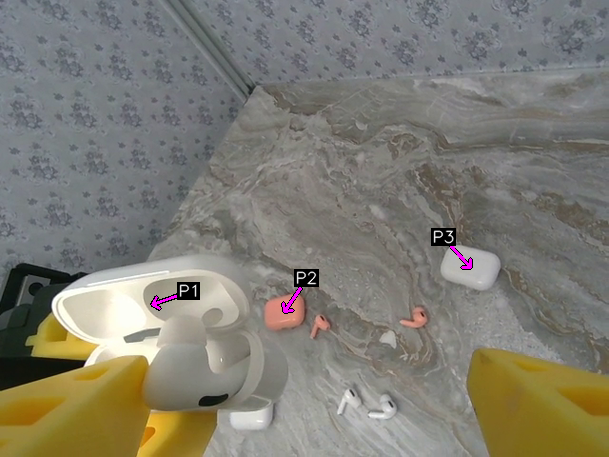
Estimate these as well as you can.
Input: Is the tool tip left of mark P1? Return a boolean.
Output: False
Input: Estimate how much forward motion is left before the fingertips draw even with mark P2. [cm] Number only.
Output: 33.0
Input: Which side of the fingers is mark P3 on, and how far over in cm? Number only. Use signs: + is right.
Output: 17.8
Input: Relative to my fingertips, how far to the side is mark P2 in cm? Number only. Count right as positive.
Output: -3.1
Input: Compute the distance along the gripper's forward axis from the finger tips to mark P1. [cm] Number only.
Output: 0.9
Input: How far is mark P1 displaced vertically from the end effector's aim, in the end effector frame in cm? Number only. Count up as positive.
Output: 1.4
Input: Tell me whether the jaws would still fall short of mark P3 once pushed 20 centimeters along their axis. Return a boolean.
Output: True
